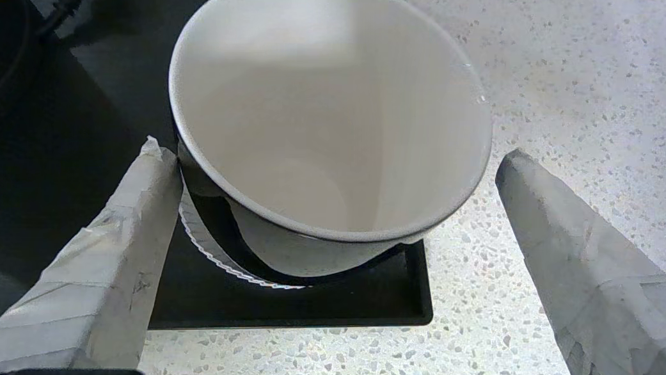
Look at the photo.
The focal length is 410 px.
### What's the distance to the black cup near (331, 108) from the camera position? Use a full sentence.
The distance between the lens and the black cup near (331, 108) is 15.1 cm.

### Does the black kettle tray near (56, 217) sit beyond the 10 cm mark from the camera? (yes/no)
yes

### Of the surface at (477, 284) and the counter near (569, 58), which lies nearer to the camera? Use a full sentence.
Between the surface at (477, 284) and the counter near (569, 58), the lens is nearest to the surface at (477, 284).

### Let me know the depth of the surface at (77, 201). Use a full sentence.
The camera sees the surface at (77, 201) at a depth of 19.3 cm.

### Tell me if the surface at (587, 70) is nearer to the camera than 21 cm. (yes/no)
no

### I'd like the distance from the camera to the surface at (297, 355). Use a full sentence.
Measured from the camera, the surface at (297, 355) is 18.2 cm away.

